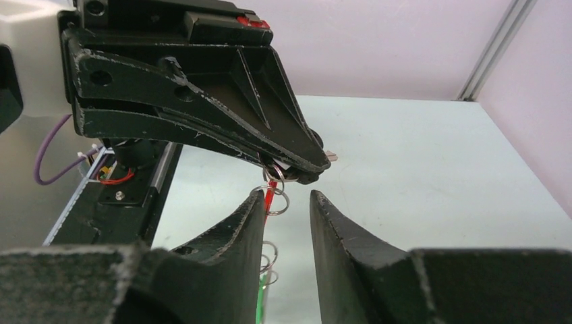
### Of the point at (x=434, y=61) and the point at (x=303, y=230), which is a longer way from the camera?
point at (x=434, y=61)

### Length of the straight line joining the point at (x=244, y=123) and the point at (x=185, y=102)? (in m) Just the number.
0.029

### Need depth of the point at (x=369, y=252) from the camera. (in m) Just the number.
0.073

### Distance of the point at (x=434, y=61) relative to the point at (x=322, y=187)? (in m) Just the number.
0.477

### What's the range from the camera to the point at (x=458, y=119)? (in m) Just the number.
0.683

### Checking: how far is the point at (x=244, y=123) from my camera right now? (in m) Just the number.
0.143

